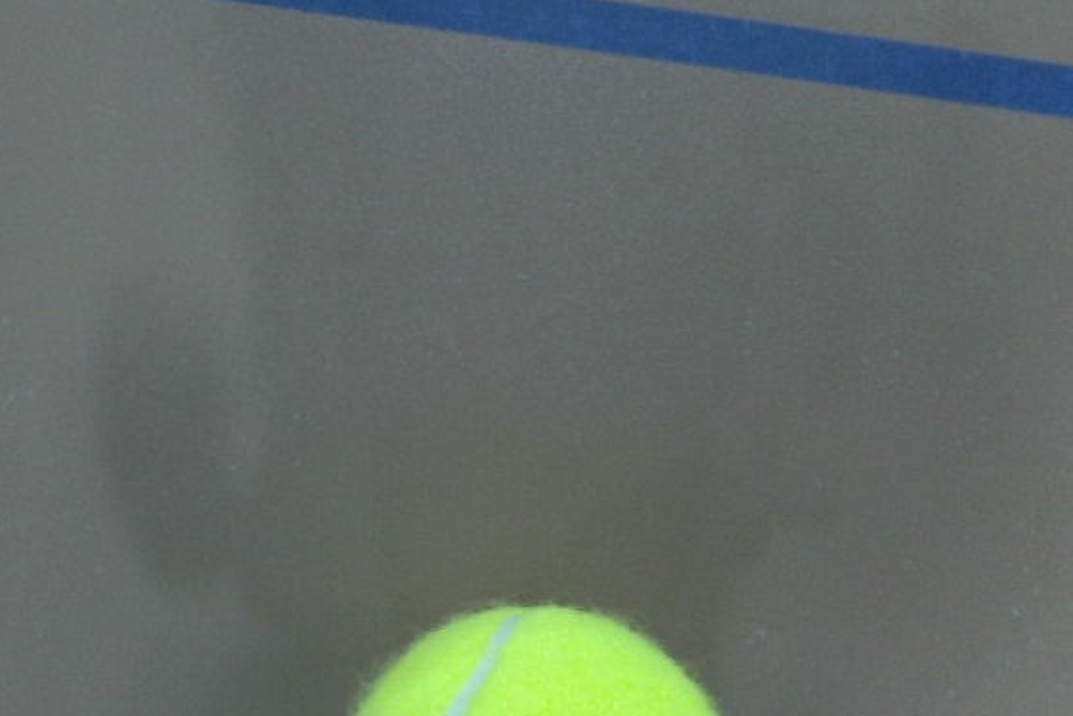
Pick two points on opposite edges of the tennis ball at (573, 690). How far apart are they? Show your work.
Real span ~ 5.9 cm
Endpoints: (368, 690), (700, 690)
Span in the image = 700 - 368 = 332 px
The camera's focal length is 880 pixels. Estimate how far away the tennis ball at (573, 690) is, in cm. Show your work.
Depth = focal length * real span / span in the image = 880 * 5.9 / 332 = 15.6 cm
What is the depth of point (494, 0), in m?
0.176
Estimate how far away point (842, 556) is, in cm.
18.1
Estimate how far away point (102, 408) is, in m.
0.181
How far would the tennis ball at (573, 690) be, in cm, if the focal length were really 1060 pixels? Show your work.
Depth = focal length * real span / span in the image = 1060 * 5.9 / 332 = 18.8 cm
